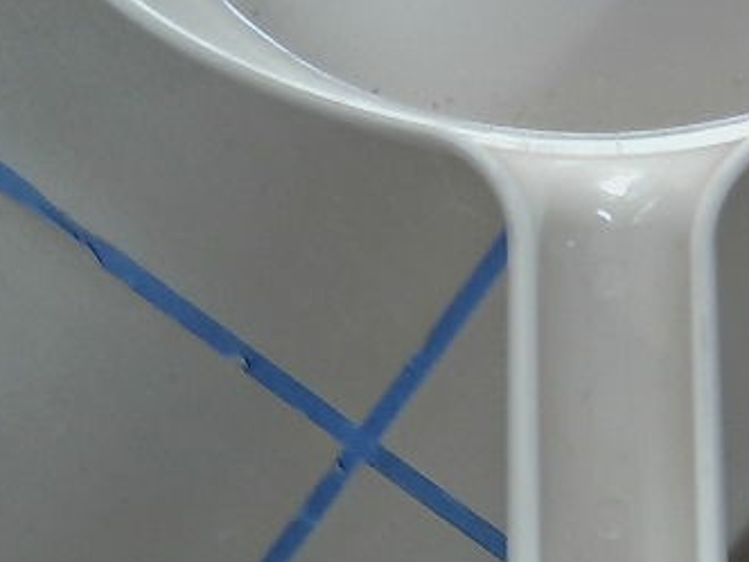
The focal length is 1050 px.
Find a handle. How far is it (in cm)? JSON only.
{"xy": [619, 538], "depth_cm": 14.0}
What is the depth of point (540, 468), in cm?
14.2
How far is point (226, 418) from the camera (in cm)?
42.7
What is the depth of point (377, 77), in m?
0.200
